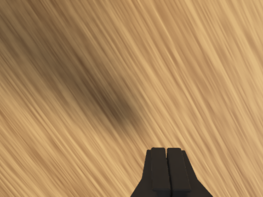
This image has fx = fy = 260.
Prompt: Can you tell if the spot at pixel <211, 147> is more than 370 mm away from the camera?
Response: No

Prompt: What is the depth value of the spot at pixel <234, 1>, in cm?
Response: Its depth is about 12.6 cm.

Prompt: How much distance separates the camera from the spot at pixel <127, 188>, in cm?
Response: Close to 16.7 cm.

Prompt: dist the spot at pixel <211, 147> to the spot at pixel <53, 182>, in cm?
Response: My estimate is 10.5 cm.

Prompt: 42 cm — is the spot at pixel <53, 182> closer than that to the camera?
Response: Yes

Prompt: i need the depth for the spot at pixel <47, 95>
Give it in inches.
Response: About 6.0 in from the camera.

